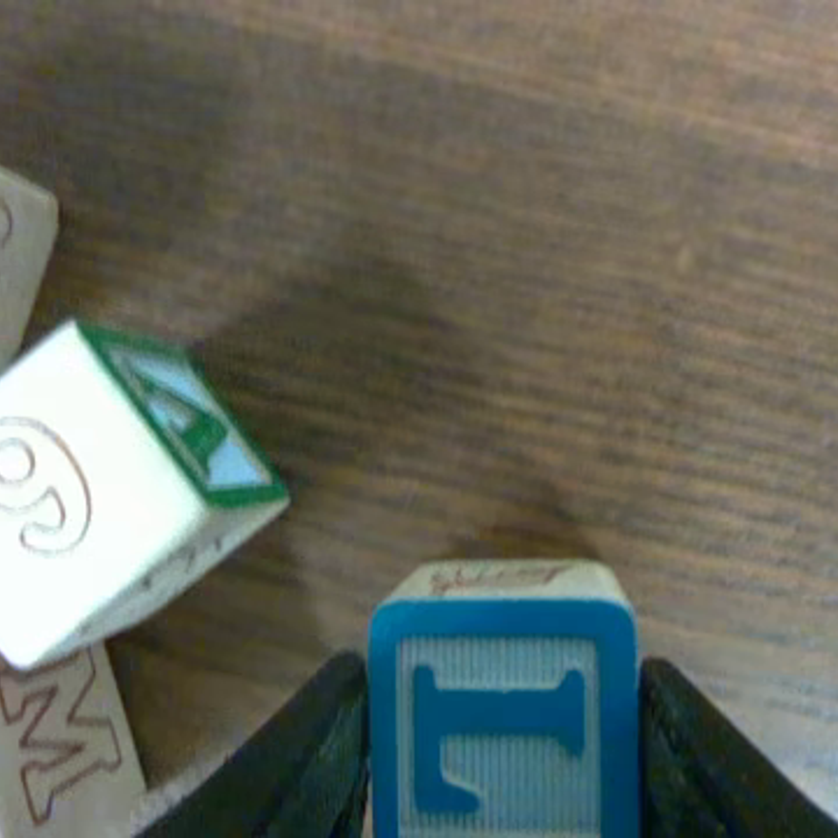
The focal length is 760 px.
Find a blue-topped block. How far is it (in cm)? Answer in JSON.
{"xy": [499, 636], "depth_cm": 8.4}
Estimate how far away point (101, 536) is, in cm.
8.7
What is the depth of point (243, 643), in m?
0.117
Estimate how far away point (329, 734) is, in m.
0.074
